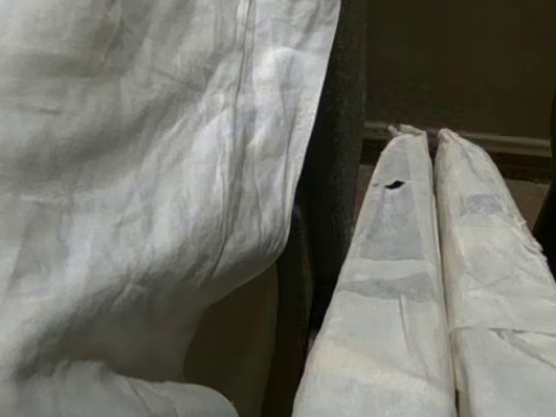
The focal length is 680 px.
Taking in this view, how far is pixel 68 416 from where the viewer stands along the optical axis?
0.638ft

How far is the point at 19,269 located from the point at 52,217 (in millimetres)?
18

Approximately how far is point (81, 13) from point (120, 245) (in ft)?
0.226

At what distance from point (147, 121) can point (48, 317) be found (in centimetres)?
7.4

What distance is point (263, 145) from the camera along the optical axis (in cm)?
27.9

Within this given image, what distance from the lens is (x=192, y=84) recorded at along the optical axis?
255 mm

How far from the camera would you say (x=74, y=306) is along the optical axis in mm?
196

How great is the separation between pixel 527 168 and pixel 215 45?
0.709m

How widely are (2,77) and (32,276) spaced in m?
0.053

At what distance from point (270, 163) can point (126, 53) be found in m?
0.078

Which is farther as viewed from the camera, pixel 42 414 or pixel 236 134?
pixel 236 134

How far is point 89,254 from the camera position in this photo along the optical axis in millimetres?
204

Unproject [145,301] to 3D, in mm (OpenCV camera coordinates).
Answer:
(-40, 29, 221)

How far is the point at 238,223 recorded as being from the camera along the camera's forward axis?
0.260 meters

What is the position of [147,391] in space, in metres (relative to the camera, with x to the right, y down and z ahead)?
(-0.042, 0.060, 0.238)

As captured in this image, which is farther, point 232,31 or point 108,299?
point 232,31

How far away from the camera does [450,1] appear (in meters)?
0.714

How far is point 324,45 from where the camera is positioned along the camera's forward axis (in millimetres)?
297

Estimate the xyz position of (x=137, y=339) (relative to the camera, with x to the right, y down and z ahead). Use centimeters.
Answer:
(-4.4, 4.2, 22.9)

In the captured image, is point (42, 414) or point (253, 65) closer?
point (42, 414)

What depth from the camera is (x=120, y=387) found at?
0.223 metres
